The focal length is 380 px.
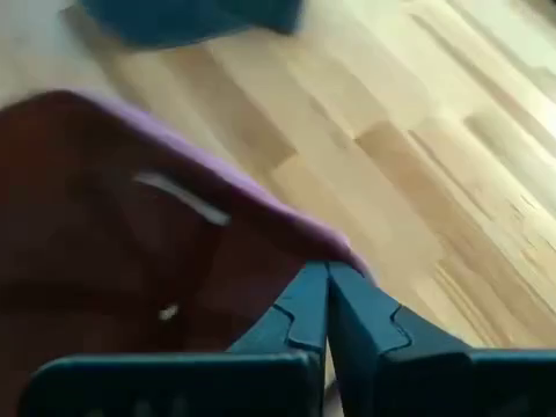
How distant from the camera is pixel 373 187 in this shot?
29.9 centimetres

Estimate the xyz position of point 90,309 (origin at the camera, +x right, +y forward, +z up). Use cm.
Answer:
(-12.2, 25.0, -6.6)

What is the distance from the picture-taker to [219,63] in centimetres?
32.8

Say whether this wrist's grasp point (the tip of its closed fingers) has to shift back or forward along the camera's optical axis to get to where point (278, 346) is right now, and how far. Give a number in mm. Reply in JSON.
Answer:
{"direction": "back", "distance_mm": 49}

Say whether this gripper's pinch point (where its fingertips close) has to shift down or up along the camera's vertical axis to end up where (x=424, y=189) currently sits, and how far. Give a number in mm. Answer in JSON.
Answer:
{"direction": "up", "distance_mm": 35}

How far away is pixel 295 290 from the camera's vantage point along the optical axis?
82mm

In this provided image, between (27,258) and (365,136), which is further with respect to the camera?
(365,136)

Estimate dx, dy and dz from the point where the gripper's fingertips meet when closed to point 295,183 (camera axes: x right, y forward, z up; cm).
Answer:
(-0.1, 18.8, 3.9)

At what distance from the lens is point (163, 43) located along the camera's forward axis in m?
0.327

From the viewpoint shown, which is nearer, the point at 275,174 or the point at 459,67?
the point at 275,174

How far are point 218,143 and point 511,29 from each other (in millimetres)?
311

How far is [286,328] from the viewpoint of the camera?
0.214 ft

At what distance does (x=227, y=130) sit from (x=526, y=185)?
0.837 feet

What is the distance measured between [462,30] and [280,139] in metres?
0.218

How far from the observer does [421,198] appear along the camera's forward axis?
0.298m

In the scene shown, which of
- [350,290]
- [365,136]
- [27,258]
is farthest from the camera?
[365,136]

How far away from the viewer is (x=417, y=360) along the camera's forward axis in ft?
0.160

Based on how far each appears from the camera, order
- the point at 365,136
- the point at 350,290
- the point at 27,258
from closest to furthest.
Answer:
the point at 350,290 → the point at 27,258 → the point at 365,136

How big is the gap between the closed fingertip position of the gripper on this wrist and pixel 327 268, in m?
0.013

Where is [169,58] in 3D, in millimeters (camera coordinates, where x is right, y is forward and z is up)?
(-93, 327, 129)

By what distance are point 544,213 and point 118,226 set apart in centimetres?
33.0

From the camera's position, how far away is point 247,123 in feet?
1.020

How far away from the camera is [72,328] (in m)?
0.249

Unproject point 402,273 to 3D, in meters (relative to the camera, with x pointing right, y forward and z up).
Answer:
(0.094, 0.278, -0.049)

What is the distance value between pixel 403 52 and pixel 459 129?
8.9 centimetres

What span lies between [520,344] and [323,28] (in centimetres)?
31.1
